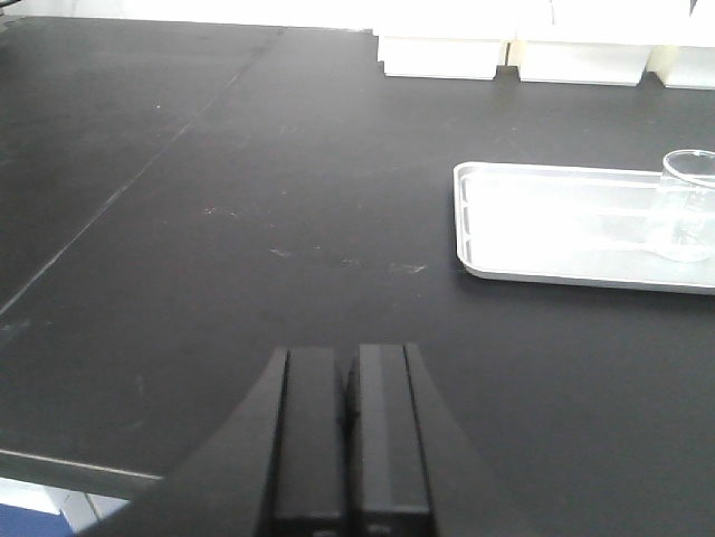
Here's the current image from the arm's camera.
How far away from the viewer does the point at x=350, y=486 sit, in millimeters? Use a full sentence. The estimated depth of the point at x=350, y=486 from the camera is 82 mm.
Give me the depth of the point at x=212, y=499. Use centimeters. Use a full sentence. Along the camera's viewing axis, the point at x=212, y=499 is 6.6 cm out.
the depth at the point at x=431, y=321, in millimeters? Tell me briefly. The point at x=431, y=321 sits 318 mm from the camera.
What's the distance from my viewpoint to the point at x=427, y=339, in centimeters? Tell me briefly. The point at x=427, y=339 is at a depth of 30.9 cm.
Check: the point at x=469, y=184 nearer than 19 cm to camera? No
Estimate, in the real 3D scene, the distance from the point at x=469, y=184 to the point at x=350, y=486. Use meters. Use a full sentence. The direct distance between the point at x=469, y=184 and the point at x=350, y=486 works out to 0.383 m.
